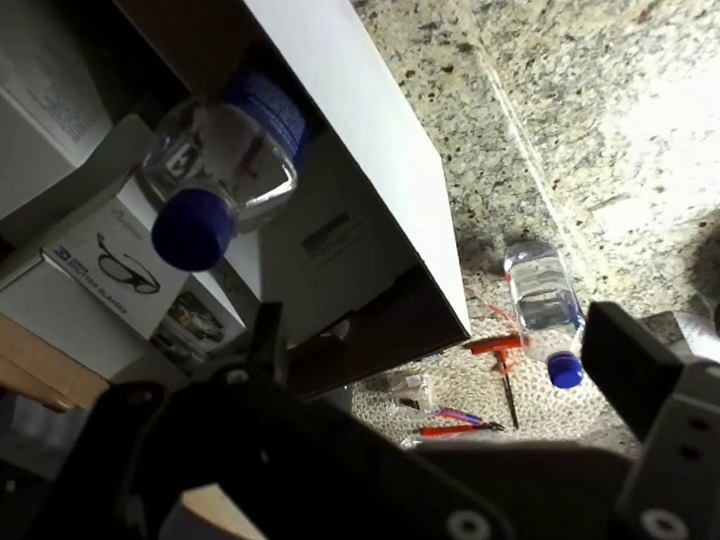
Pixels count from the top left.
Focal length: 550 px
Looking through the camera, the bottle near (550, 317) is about 572 millimeters away.
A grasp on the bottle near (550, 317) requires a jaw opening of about 63 millimeters.
